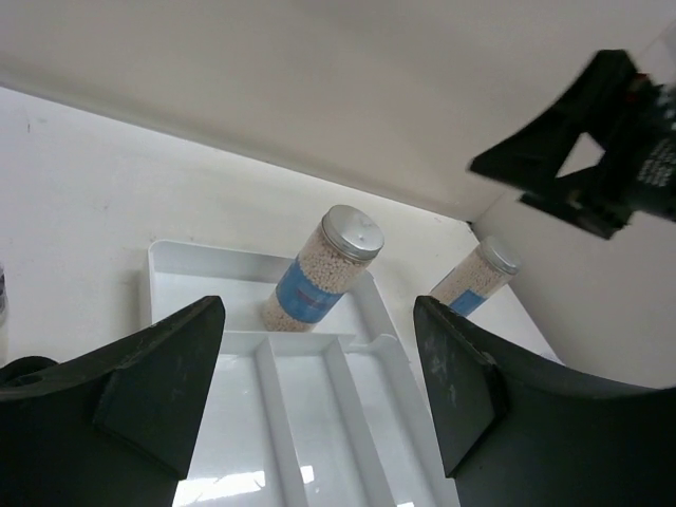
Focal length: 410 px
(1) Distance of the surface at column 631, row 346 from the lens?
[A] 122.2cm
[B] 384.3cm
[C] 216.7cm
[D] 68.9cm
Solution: [D] 68.9cm
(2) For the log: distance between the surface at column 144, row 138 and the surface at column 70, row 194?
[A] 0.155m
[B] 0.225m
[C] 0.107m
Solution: [A] 0.155m
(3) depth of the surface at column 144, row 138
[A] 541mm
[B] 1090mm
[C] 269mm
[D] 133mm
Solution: [A] 541mm
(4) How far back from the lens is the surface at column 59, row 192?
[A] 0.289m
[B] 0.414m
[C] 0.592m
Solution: [B] 0.414m
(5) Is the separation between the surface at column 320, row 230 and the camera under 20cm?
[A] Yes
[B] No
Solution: [B] No
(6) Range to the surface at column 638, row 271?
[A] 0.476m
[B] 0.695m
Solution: [B] 0.695m
